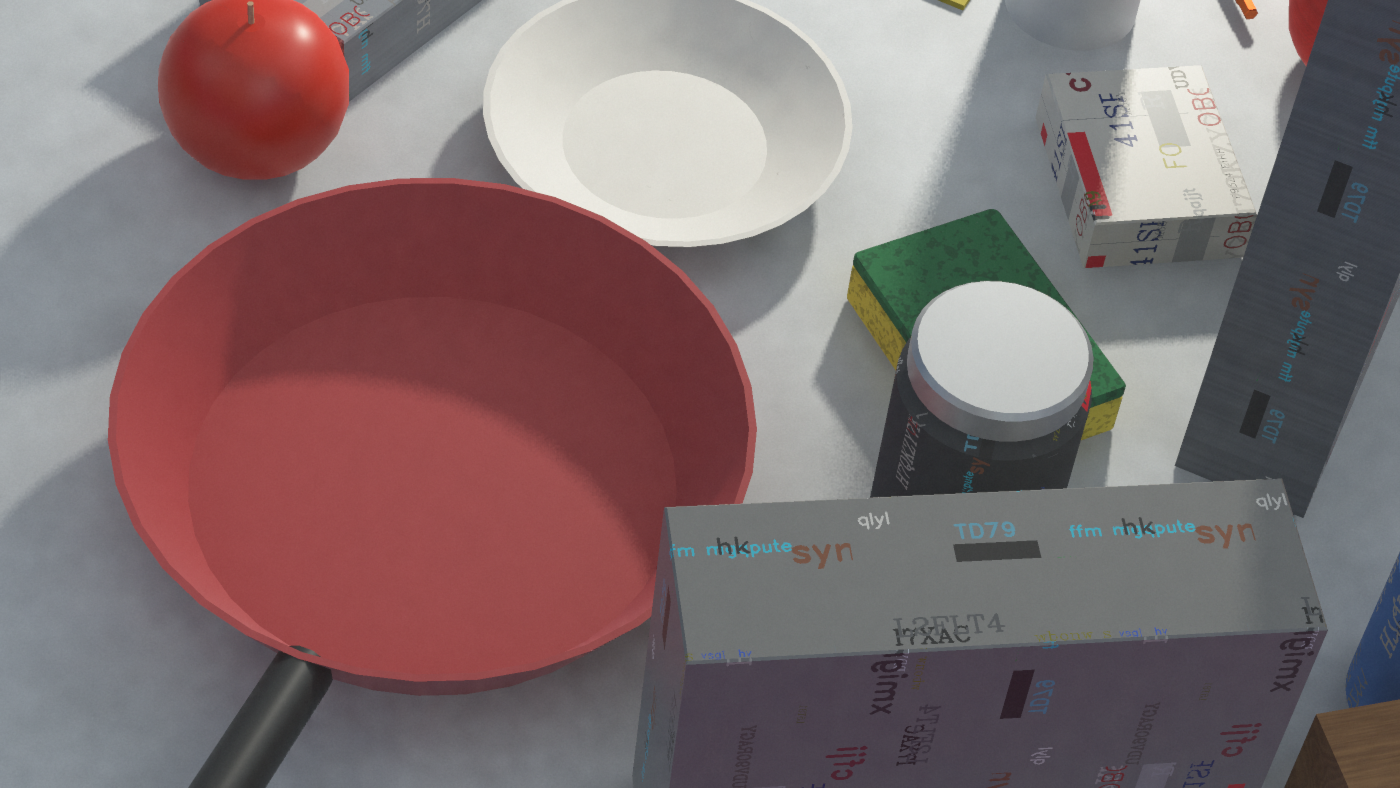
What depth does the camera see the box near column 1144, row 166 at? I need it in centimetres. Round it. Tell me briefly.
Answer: Somewhere near 125 cm.
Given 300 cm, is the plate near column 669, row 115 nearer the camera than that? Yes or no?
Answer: Yes.
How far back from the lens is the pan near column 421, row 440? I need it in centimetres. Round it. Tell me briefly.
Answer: Roughly 116 cm from the viewpoint.
